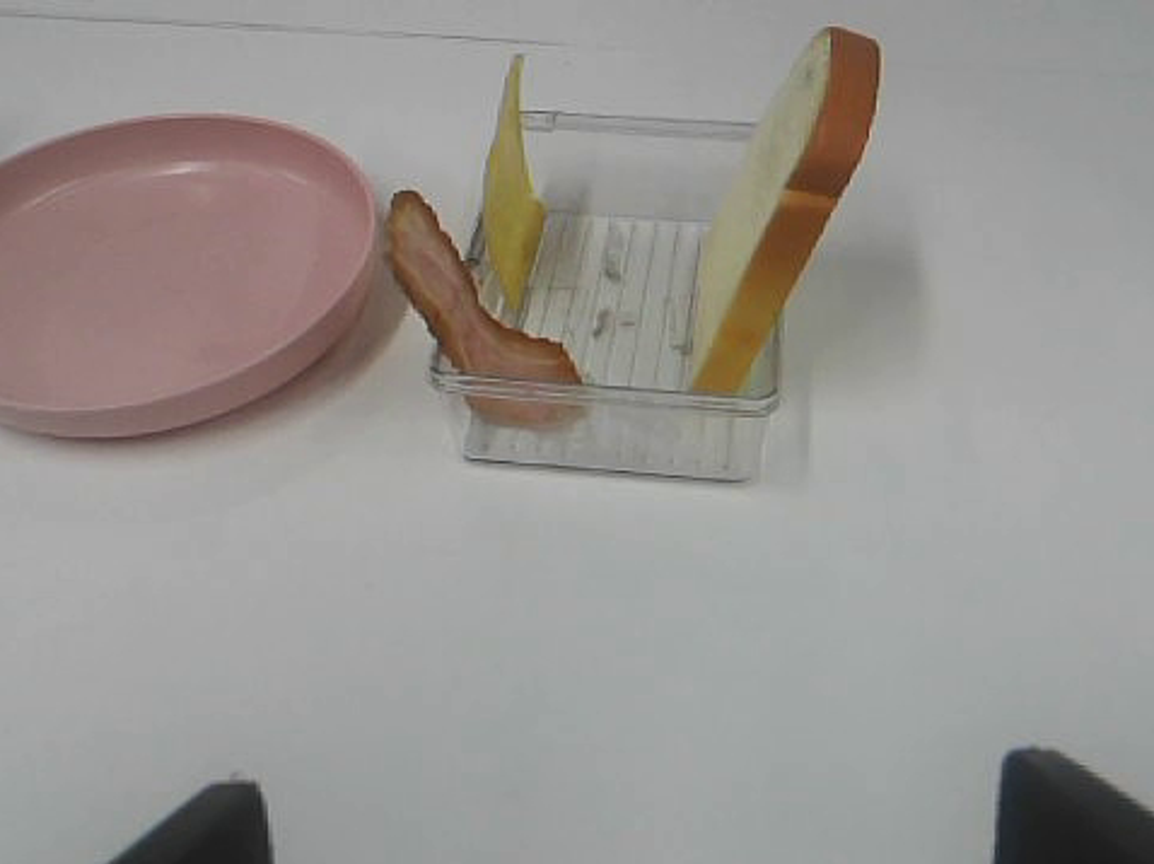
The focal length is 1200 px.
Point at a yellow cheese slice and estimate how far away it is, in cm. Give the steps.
Position in the image: (510, 211)
Edge pixels: (514, 56), (514, 310)
Apparent size = 310 - 56 = 254 px
Real size ≈ 10.6 cm
Depth = focal length × real size / apparent size = 1200 × 10.6 / 254 = 50.1 cm
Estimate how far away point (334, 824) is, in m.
0.379
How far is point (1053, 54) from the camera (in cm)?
67.3
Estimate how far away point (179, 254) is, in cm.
55.8
